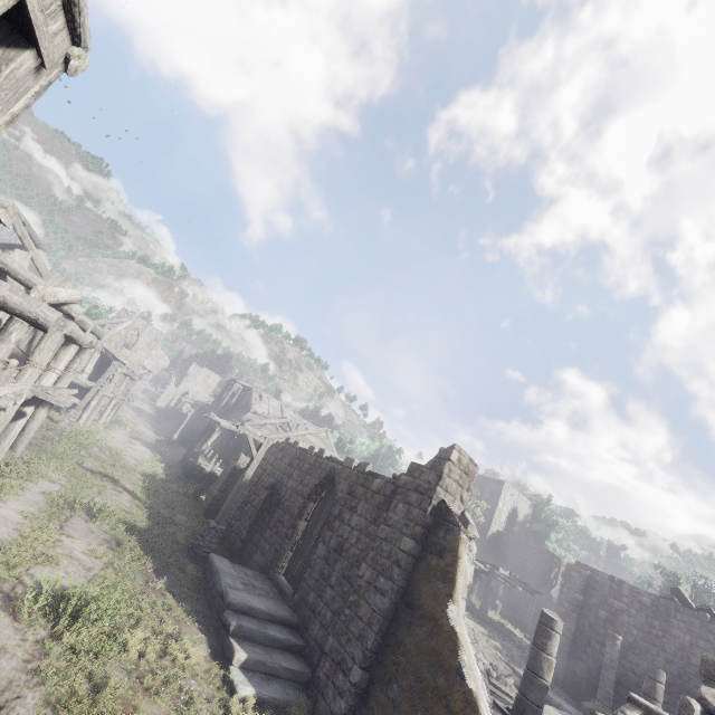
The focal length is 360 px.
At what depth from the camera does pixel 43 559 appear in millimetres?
7773

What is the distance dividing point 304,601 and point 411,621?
4.23 m

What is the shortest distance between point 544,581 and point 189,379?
6703cm

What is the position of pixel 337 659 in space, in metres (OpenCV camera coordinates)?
(-0.46, 7.14, 8.45)

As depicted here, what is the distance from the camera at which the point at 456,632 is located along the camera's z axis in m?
7.26

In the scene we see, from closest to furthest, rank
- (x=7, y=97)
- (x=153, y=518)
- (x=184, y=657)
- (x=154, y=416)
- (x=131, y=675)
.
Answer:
(x=7, y=97) < (x=131, y=675) < (x=184, y=657) < (x=153, y=518) < (x=154, y=416)

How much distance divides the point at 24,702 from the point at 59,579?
94.6 inches

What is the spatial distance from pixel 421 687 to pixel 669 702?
783 inches

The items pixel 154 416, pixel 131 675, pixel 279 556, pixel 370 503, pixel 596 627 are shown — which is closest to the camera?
pixel 131 675

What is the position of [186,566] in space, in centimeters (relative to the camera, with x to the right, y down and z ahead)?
(-565, 690, 1177)

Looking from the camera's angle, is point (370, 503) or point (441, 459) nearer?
point (441, 459)

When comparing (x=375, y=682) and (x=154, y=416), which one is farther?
(x=154, y=416)

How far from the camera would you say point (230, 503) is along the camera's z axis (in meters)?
13.7

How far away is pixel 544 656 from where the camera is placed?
8.27 meters

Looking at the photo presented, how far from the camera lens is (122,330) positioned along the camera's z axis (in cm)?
3206

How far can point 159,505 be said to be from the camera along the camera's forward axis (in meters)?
16.4

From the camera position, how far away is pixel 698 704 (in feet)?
19.2

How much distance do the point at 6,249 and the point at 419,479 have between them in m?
26.2

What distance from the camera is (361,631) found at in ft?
27.7

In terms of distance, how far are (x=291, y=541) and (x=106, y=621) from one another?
279 inches

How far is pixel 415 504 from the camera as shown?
9.51 m

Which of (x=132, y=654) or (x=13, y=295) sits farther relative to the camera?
(x=13, y=295)

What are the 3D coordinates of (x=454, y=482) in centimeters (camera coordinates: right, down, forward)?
(261, 336, 966)
